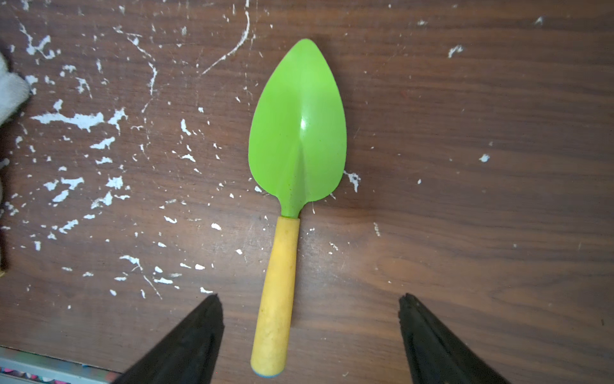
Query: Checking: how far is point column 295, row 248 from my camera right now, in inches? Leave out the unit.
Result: 6.4
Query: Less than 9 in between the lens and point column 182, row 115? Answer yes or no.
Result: yes
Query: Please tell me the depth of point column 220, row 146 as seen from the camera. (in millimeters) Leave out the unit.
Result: 171
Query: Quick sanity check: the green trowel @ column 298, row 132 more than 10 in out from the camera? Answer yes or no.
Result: no
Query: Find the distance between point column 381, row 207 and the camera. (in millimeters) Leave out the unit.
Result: 165
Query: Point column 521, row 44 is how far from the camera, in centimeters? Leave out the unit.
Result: 14.5
